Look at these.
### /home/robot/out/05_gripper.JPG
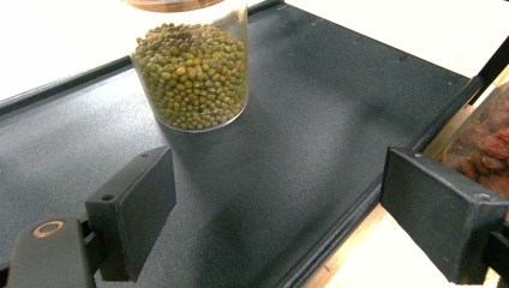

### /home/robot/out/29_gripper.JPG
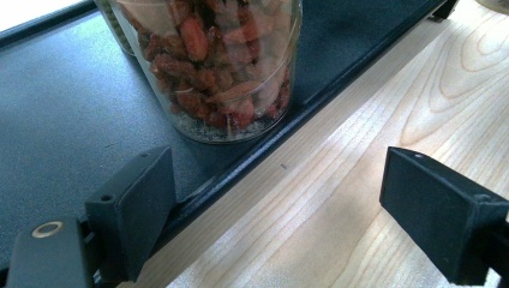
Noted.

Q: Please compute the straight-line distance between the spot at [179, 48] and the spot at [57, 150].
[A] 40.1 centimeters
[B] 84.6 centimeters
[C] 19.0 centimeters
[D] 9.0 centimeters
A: D
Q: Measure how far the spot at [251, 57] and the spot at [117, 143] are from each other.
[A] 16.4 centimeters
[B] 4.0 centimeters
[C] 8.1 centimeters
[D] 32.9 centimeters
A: C
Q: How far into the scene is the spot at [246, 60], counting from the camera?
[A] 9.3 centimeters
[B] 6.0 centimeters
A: A
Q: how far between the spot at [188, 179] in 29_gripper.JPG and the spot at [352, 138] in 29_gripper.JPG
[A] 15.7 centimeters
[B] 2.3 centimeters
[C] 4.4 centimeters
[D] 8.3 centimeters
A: D
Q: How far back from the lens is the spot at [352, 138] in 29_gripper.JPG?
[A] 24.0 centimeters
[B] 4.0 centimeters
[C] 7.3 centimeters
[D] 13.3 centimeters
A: D
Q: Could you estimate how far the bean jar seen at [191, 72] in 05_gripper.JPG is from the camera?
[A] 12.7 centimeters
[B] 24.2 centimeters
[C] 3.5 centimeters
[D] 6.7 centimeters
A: A
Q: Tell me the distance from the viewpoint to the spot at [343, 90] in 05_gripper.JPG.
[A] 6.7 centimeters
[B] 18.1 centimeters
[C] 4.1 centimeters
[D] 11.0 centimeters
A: B
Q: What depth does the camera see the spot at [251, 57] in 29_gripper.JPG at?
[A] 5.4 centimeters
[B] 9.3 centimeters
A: B
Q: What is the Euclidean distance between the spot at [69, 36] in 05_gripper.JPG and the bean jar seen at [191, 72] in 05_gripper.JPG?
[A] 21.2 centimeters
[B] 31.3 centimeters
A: A
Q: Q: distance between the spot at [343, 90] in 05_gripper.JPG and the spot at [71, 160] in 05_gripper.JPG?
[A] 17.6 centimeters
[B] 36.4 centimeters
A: A
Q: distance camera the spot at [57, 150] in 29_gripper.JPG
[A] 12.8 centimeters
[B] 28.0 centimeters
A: A
